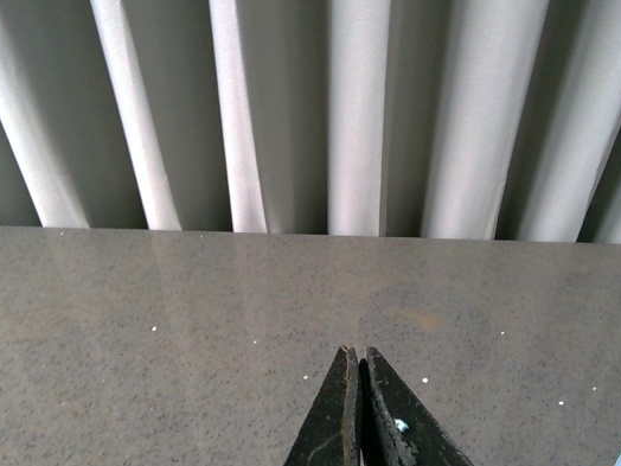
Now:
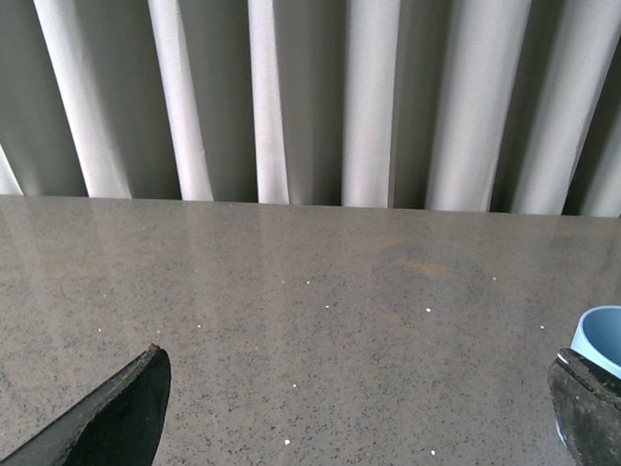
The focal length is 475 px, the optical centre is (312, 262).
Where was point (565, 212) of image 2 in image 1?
[581, 239]
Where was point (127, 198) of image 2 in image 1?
[84, 228]
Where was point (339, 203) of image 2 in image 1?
[325, 230]
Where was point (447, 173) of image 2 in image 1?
[447, 198]
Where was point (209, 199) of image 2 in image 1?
[176, 229]
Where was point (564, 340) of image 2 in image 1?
[587, 423]
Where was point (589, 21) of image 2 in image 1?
[618, 26]
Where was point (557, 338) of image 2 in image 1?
[580, 419]
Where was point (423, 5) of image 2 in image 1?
[418, 6]
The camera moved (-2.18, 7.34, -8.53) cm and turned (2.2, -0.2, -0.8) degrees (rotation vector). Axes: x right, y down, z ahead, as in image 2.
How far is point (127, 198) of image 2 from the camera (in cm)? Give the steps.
In image 1: (84, 228)
Lens distortion: small
Corrected for the turn = (84, 228) rotated by (-2.2, 0.2, 0.8) degrees = (87, 243)
Parallax in y = 243 - 198 = 45 px
Pixels from centre = 243 - 262 = -19 px
Depth = (focal length * move down - pixels from centre * move ahead) / parallax = (475 * 7.34 - (-19) * (-8.53)) / 45 = (3486.5 - 162.07) / 45 = 3324.43 / 45 = 73.9 cm
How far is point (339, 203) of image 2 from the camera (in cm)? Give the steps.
In image 1: (325, 230)
Lens distortion: small
Corrected for the turn = (325, 230) rotated by (-2.2, 0.2, 0.8) degrees = (327, 248)
Parallax in y = 248 - 203 = 45 px
Pixels from centre = 248 - 262 = -14 px
Depth = (focal length * move down - pixels from centre * move ahead) / parallax = (475 * 7.34 - (-14) * (-8.53)) / 45 = (3486.5 - 119.42) / 45 = 3367.08 / 45 = 74.8 cm
